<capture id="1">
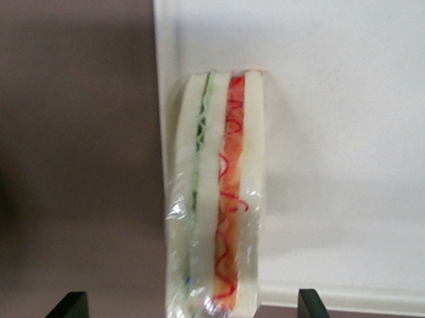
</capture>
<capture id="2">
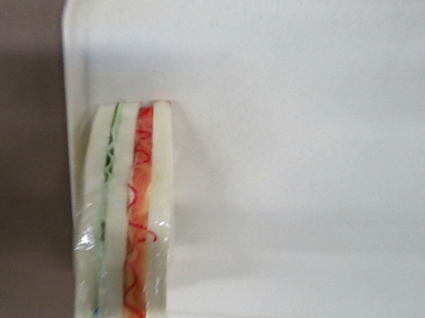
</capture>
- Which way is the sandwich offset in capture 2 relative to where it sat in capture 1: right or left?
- left
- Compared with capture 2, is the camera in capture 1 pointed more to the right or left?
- left
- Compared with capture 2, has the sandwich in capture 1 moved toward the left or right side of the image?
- right
